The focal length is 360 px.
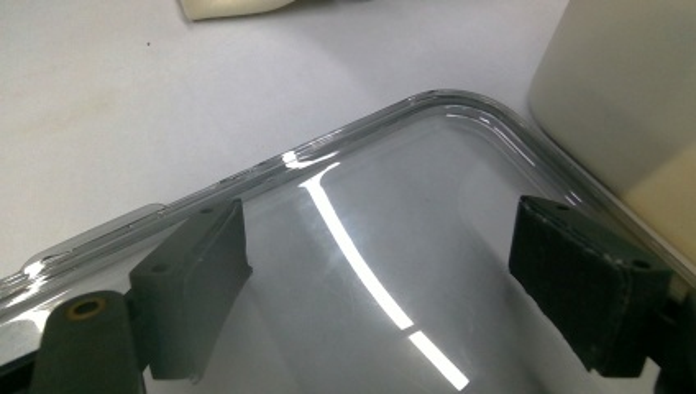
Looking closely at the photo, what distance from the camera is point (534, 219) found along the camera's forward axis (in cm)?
7.8

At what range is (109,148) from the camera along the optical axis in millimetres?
132

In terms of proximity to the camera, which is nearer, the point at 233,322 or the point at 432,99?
the point at 233,322

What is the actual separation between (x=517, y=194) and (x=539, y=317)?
0.131 feet

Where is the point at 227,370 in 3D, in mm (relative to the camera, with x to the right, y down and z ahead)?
(-31, 45, 92)

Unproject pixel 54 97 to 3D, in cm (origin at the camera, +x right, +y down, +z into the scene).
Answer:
(-12.0, -4.1, 14.6)

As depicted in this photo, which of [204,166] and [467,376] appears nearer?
[467,376]

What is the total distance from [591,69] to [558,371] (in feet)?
0.278

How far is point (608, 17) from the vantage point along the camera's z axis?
0.093 m

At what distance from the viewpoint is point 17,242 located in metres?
0.113

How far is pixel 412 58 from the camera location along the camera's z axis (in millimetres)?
155

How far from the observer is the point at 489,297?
0.102 metres

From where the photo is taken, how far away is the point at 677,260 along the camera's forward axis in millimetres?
104

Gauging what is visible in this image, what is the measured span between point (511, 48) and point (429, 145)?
0.230ft

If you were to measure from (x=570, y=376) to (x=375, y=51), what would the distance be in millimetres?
137

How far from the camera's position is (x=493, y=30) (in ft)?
0.537

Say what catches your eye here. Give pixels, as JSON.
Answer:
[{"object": "clear lid", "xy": [361, 327]}]

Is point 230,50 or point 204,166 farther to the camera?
point 230,50
